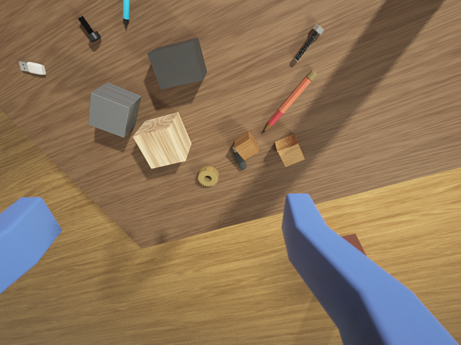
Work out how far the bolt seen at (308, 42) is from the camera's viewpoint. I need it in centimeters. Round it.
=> 30cm
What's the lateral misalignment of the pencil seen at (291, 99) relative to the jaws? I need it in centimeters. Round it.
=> 12cm to the right
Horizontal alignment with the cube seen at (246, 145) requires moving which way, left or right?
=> right
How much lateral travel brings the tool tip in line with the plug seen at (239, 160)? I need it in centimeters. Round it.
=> 4cm to the right
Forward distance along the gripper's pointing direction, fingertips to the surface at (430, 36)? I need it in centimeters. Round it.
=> 28cm
